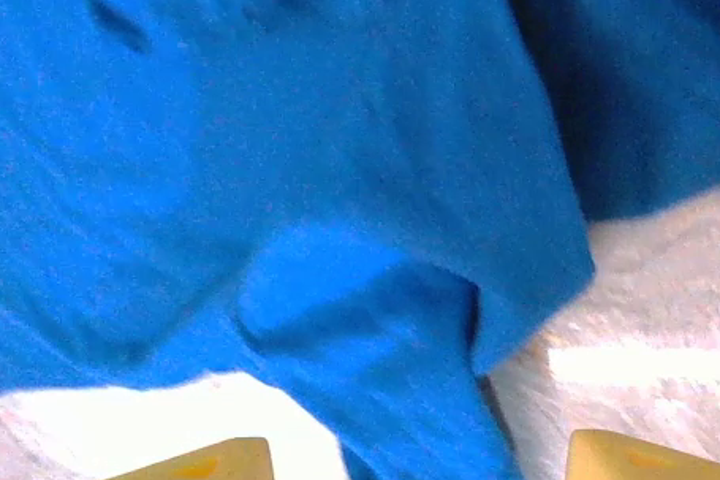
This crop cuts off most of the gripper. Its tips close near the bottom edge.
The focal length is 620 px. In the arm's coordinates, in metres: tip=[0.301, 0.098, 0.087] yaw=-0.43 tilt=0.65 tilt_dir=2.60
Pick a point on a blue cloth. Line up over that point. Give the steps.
Blue cloth: at (290, 116)
Spot straight below the gripper: (606, 278)
Offset right in the picture ≈ -0.099 m
Offset up in the picture ≈ 0.031 m
Picture right, in the arm's axes = (cos(yaw), sin(yaw)) = (cos(-0.43), sin(-0.43)) = (0.909, -0.417)
Picture up, in the arm's axes = (-sin(yaw), cos(yaw)) = (0.417, 0.909)
Move = offset right × picture right + offset up × picture up = -0.099 × (0.909, -0.417) + 0.031 × (0.417, 0.909) = (-0.077, 0.069) m
Target = tip + move = (0.301, 0.098) + (-0.077, 0.069) = (0.224, 0.167) m
Distance to move = √((-0.077)² + 0.069²) = 0.103 m
Lined up before the move (within 0.02 m)? 0.103 ≥ 0.02, so no
